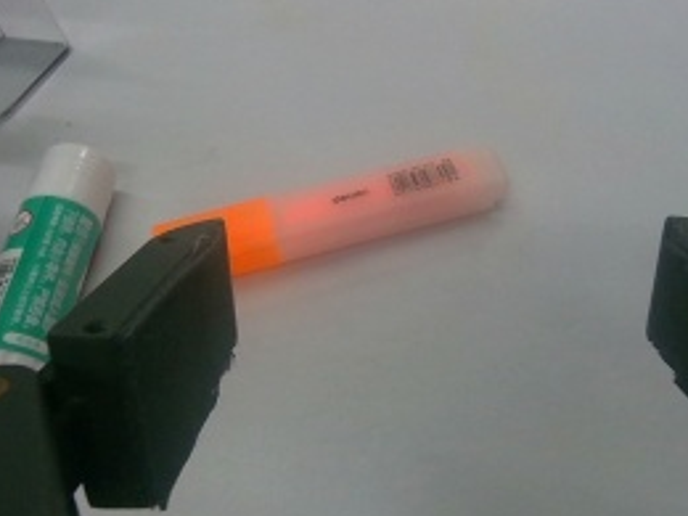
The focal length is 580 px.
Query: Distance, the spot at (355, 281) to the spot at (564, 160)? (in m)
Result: 0.093 m or so.
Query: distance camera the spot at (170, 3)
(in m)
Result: 0.317 m, roughly.
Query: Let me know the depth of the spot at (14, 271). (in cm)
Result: It's 18.4 cm away.
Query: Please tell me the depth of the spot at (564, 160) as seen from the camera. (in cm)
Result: Close to 21.0 cm.
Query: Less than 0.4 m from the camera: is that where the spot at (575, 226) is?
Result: Yes
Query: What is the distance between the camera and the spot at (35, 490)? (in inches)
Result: That's 2.2 in.
